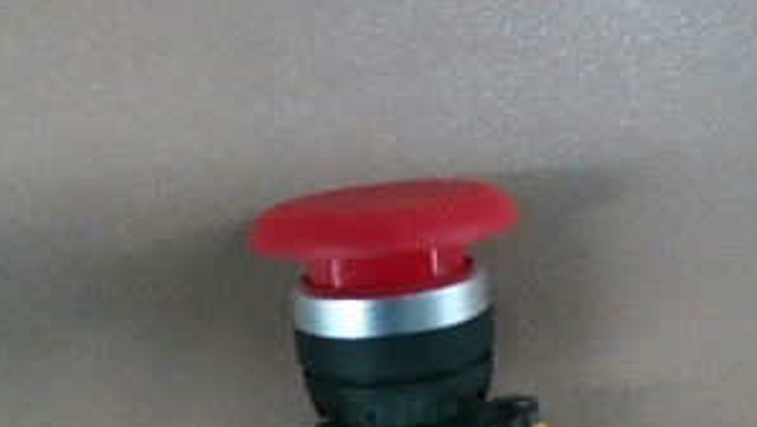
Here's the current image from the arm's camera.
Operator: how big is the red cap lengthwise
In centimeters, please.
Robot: ~3.9 cm
